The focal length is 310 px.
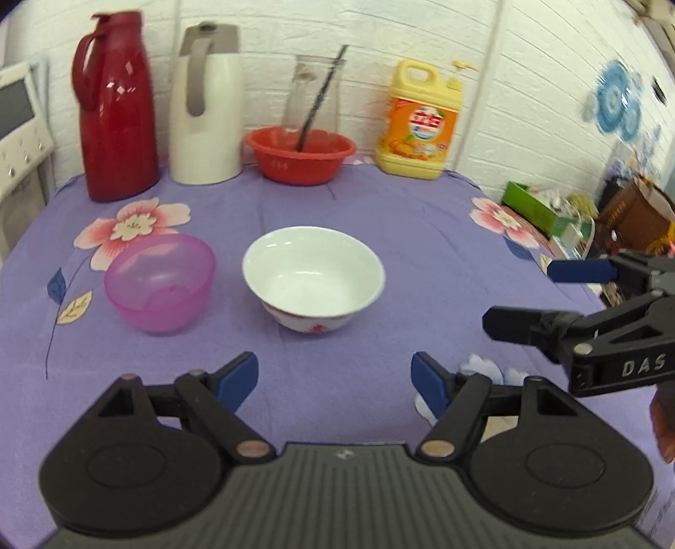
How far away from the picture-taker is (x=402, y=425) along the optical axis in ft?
0.685

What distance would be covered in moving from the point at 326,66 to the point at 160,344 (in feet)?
1.396

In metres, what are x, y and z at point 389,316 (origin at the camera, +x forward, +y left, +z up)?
(0.294, -0.038, -0.034)

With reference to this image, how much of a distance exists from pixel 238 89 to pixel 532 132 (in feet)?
2.613

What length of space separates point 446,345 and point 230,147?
411mm

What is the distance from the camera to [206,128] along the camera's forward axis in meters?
0.382

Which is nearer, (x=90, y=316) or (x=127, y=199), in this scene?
(x=90, y=316)

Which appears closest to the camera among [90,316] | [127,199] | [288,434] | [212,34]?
[288,434]

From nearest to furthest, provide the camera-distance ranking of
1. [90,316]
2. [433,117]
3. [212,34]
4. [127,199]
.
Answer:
[90,316], [212,34], [127,199], [433,117]

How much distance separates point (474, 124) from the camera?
66.9cm

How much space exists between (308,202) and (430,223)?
0.182 meters

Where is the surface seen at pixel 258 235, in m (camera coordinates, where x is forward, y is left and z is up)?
(0.353, 0.105, 0.052)

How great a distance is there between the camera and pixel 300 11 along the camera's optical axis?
411 millimetres

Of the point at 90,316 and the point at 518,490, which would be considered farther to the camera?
the point at 90,316

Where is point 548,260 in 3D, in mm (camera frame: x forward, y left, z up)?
(428, -318, 32)

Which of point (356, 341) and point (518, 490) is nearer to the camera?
point (518, 490)

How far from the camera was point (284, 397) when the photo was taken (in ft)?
0.690

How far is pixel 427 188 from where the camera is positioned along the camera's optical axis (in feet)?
1.870

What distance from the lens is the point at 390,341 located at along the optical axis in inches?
10.60

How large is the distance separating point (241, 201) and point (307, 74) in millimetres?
213

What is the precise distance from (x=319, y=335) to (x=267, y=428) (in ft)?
0.307

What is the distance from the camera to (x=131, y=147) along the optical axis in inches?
13.99

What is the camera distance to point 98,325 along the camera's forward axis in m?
0.211
